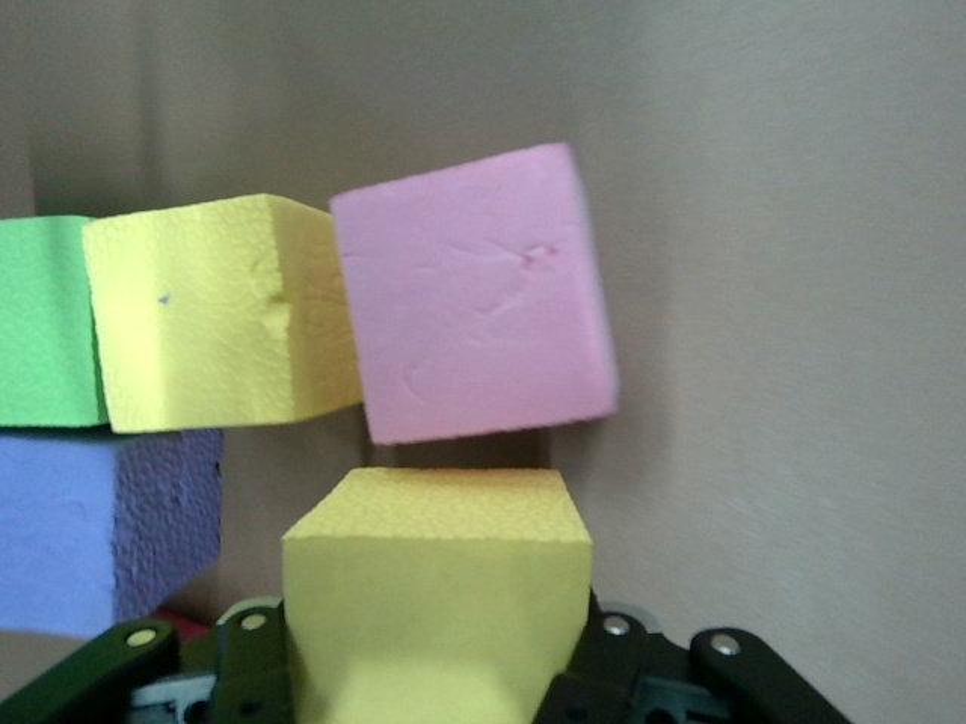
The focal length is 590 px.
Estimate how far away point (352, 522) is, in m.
0.122
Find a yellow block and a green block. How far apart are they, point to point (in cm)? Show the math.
Yellow block: at (435, 579), depth ~ 11.6 cm
Green block: at (46, 320), depth ~ 15.3 cm
Offset in the image plane ~ 11.9 cm
Depth offset = 15.3 - 11.6 = 3.7 cm
Distance = sqrt(offset in the image plane**2 + depth offset**2) = sqrt(11.9**2 + 3.7**2) = 12.5 cm
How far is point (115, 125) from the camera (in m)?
0.224
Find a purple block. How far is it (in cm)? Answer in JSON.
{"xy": [98, 521], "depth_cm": 16.3}
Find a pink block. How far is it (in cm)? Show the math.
Pixel: (476, 312)
Opposite edges: (450, 168), (499, 430)
Span in pixels = sqrt((499 - 450)**2 + (430 - 168)**2) = 267 px
Real span ~ 6.1 cm
Depth = focal length * real span / span in pixels = 590 * 6.1 / 267 = 13.5 cm
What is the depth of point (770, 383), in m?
0.178
